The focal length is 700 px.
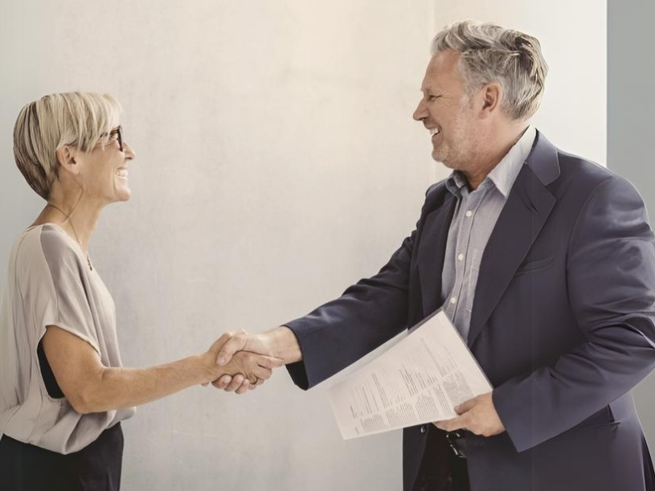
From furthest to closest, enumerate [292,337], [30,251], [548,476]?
1. [292,337]
2. [30,251]
3. [548,476]

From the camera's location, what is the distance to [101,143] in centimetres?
134

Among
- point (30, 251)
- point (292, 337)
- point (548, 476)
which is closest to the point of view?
point (548, 476)

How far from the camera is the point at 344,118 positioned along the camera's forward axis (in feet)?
5.12

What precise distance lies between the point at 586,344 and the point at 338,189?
2.24 ft

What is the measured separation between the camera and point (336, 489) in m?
1.55

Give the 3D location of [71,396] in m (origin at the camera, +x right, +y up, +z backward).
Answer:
(-0.45, -0.26, -1.21)

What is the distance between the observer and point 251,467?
4.86 ft

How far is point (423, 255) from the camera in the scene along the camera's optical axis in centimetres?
133

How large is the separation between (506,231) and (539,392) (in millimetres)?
256

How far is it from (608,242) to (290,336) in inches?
26.7

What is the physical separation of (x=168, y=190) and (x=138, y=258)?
150 millimetres

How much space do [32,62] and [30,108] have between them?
84 millimetres

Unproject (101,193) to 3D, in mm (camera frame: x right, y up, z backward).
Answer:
(-436, 101, -1347)

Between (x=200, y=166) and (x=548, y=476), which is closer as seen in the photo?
(x=548, y=476)

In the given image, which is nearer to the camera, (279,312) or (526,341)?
(526,341)

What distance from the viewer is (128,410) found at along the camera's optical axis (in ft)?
4.45

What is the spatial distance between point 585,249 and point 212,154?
2.50 feet

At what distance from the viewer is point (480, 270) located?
45.2 inches

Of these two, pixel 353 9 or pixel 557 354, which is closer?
pixel 557 354

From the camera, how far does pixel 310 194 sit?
5.02 ft

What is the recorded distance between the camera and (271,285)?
1.51 metres

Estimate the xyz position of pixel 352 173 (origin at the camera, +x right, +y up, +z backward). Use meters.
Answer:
(0.05, 0.16, -1.56)
